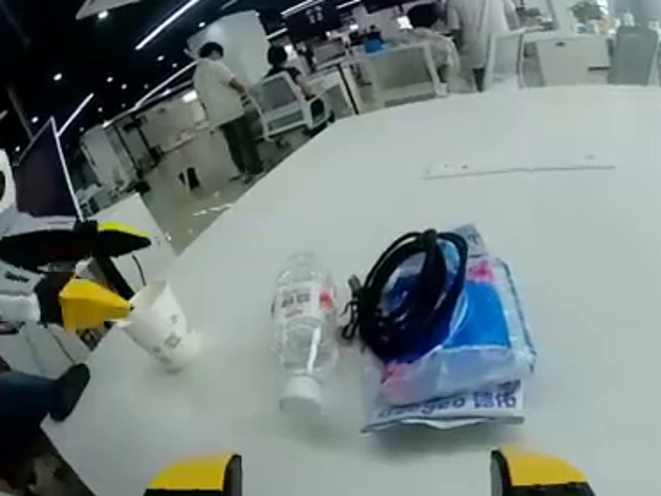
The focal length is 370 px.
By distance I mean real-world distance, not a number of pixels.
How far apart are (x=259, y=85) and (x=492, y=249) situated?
2947 mm

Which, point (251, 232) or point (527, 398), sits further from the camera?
point (251, 232)

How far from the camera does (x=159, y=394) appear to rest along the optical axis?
352 mm

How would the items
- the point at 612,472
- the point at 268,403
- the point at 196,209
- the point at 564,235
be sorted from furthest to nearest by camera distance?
the point at 196,209, the point at 564,235, the point at 268,403, the point at 612,472

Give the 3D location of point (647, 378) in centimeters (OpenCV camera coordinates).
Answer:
(20.6, 7.8, 16.6)

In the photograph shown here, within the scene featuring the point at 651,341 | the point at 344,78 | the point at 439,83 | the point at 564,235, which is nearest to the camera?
the point at 651,341

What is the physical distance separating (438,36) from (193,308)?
236.4 cm

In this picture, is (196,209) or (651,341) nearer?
(651,341)

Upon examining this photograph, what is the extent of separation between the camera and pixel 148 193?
4902 mm

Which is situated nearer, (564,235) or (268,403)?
(268,403)

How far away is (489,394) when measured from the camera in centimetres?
20.2

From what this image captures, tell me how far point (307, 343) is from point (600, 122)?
2.162 feet

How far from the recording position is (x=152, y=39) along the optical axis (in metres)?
4.349

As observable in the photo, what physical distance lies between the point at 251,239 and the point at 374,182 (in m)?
0.220

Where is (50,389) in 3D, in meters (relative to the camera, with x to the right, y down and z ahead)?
(-0.434, 0.190, 0.418)

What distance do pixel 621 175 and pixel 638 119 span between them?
0.986 ft

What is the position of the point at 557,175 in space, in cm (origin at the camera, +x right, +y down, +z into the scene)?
(29.7, -10.7, 42.5)

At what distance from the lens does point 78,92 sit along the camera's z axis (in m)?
4.343

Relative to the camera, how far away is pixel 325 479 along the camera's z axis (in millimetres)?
209

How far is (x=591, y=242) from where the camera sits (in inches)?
11.65

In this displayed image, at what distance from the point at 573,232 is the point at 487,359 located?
8.29 inches

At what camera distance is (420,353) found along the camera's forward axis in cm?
22.3

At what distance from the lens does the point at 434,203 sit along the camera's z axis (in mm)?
471
